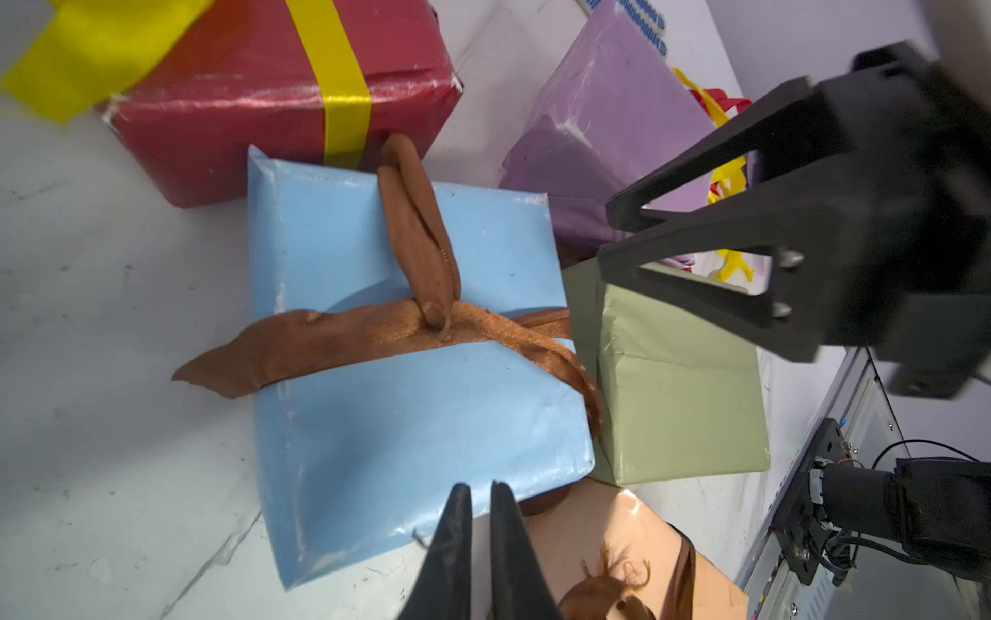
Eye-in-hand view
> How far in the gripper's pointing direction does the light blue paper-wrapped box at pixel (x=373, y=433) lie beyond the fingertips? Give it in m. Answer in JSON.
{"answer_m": 0.03}
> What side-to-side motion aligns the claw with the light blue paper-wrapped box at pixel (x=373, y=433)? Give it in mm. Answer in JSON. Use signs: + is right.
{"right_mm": -39}
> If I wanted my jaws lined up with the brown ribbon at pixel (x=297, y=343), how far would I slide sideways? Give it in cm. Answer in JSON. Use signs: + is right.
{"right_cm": -6}
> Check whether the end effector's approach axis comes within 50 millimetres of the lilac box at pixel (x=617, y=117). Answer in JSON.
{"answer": false}
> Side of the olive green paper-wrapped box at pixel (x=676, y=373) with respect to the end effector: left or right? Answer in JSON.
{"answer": "right"}
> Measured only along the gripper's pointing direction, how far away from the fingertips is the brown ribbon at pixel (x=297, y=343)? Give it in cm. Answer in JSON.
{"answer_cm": 3}
